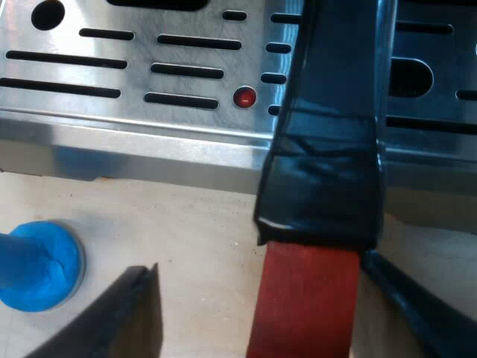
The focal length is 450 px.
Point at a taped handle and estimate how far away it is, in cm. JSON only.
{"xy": [328, 164], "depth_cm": 9.4}
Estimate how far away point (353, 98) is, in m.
0.097
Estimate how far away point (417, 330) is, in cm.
8.1
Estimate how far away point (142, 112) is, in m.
0.221
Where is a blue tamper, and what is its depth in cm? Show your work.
Pixel: (37, 265)
Endpoints: (41, 221), (41, 311)
Size in the image = 311 − 221 = 90 px
True size ≈ 5.0 cm
Depth = focal length × true size / size in the image = 450 × 5.0 / 90 = 25.0 cm
